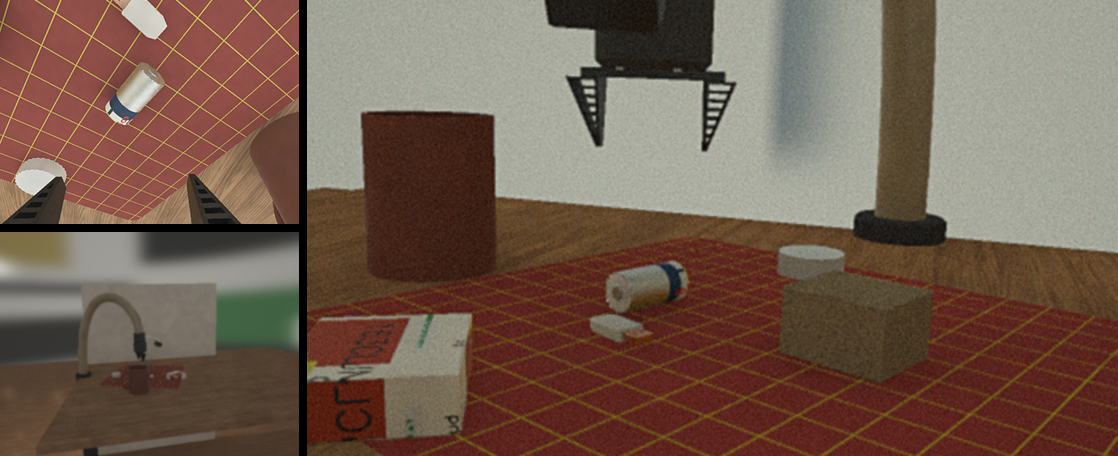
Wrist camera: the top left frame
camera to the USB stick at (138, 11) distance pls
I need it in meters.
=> 0.152 m
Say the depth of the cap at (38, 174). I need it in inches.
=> 9.3 in
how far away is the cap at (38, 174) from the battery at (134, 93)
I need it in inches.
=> 6.0 in
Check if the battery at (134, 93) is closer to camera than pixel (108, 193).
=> yep
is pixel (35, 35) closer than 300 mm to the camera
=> yep
